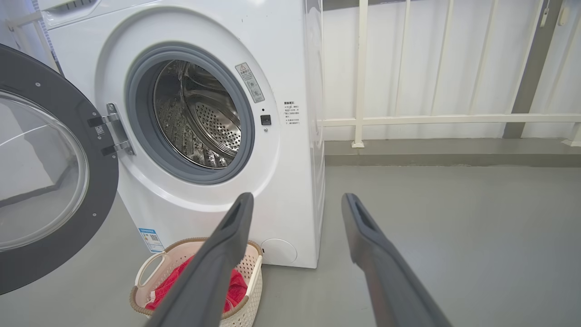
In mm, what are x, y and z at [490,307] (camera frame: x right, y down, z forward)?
(468, 338, 488)

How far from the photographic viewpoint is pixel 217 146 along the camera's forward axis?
0.887 meters

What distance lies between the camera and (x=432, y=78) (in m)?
1.087

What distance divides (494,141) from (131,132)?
1.636 meters

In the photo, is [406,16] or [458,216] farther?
[406,16]

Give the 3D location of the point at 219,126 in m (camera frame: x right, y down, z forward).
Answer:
(-0.261, -0.134, 0.834)

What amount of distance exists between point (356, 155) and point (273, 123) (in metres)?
0.813

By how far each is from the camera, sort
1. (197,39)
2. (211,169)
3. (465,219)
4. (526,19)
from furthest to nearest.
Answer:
(526,19) → (465,219) → (211,169) → (197,39)

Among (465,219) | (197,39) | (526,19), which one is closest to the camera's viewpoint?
(197,39)

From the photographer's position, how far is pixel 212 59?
17.33 inches

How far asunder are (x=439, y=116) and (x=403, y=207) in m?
0.569

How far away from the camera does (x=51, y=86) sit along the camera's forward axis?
1.364ft

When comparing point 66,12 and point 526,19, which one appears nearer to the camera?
point 66,12

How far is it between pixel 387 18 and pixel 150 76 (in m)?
1.045

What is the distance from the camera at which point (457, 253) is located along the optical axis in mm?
639

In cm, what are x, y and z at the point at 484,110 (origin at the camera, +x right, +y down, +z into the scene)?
(99.9, -26.6, 110.9)

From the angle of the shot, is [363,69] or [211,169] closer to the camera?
[211,169]

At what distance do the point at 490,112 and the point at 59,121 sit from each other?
1652 millimetres

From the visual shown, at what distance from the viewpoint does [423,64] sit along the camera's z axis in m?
1.069

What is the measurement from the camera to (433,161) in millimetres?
1127

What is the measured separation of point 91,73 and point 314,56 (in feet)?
1.654

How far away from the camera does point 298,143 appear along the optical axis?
461mm

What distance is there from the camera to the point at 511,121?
1145mm
